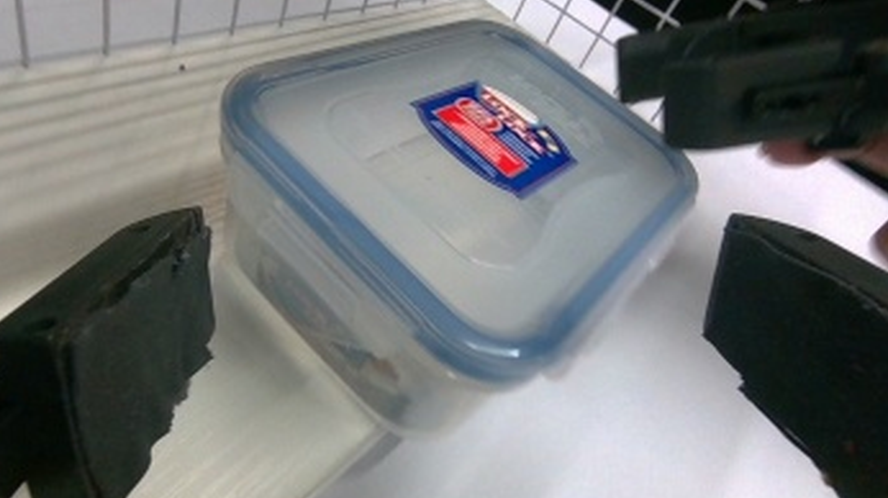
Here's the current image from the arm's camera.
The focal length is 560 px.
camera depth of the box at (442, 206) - 12.3 cm
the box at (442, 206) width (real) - 9.5 cm
